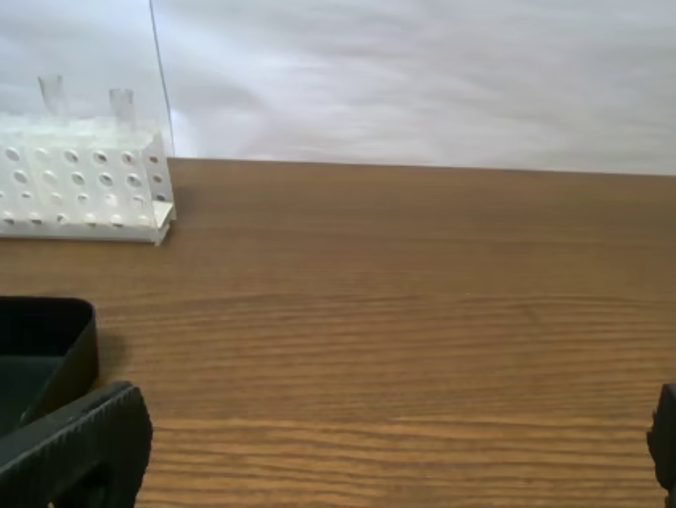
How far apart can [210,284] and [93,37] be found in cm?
32.3

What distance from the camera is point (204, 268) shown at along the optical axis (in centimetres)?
44.5

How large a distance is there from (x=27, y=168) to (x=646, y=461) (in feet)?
1.614

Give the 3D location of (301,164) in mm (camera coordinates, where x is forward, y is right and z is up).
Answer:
(626, -41, 106)

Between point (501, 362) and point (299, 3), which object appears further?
point (299, 3)

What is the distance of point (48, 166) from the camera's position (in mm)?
444

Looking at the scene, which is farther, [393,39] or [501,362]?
[393,39]

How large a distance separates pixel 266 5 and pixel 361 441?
17.50 inches

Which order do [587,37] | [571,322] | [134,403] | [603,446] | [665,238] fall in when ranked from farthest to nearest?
1. [587,37]
2. [665,238]
3. [571,322]
4. [603,446]
5. [134,403]

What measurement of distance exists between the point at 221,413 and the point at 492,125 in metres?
0.451

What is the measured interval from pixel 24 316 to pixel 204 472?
0.152 m

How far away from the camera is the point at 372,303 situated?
0.405 metres

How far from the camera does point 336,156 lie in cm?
63.0

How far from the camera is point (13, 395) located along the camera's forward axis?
326 millimetres

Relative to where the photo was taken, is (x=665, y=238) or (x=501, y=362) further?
(x=665, y=238)

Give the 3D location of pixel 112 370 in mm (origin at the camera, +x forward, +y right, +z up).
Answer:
(347, -141, -74)

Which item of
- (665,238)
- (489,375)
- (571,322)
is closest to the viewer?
(489,375)

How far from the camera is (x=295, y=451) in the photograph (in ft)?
0.955

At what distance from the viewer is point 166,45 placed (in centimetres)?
56.8

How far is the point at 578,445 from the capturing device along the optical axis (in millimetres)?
288

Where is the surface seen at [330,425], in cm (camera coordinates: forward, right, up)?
(30.6, -0.4, -10.1)

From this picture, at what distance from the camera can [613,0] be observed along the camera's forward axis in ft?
1.692

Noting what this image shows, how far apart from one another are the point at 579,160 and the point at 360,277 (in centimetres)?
36.4
